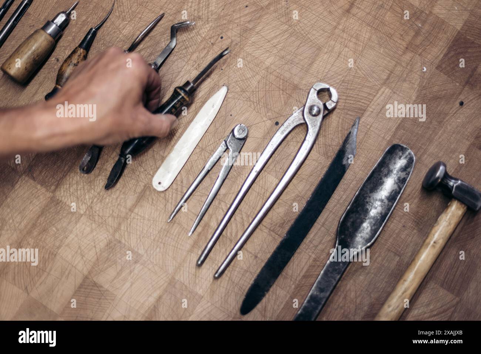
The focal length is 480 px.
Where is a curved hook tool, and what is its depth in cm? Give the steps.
Pixel: (170, 44)
Edge pixels: (154, 69), (185, 20)
Size in pixels = sqrt((185 - 154)^2 + (69 - 20)^2) = 58 px
Actual size: about 6.7 cm
Distance = focal length * actual size / size in pixels = 480 * 6.7 / 58 = 55.4 cm
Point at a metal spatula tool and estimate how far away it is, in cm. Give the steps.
Pixel: (362, 222)
Edge pixels: (302, 320), (406, 147)
Size in pixels = sqrt((406 - 302)^2 + (320 - 147)^2) = 202 px
Actual size: about 22.6 cm
Distance = focal length * actual size / size in pixels = 480 * 22.6 / 202 = 53.7 cm
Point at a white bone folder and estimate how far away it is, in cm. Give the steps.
Pixel: (188, 141)
Edge pixels: (155, 188), (226, 86)
Size in pixels = sqrt((226 - 155)^2 + (188 - 86)^2) = 124 px
Actual size: about 14.3 cm
Distance = focal length * actual size / size in pixels = 480 * 14.3 / 124 = 55.4 cm
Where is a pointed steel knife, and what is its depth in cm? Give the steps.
Pixel: (302, 222)
Edge pixels: (245, 313), (359, 118)
Size in pixels = sqrt((359 - 245)^2 + (313 - 118)^2) = 226 px
Actual size: about 25.6 cm
Distance = focal length * actual size / size in pixels = 480 * 25.6 / 226 = 54.4 cm
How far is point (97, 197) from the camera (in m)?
0.562
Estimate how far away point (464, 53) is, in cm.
56.3
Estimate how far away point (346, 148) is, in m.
0.552
